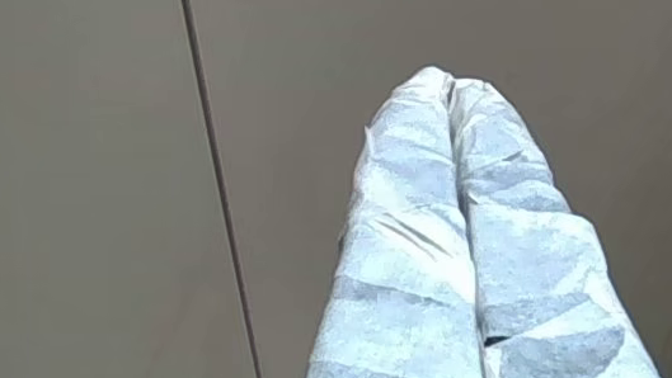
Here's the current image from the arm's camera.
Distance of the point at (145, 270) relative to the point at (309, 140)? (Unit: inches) 7.8
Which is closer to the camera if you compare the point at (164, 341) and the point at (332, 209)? point at (332, 209)
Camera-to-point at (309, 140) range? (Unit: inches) 24.6
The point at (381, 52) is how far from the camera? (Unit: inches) 22.5
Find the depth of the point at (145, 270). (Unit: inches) 28.1
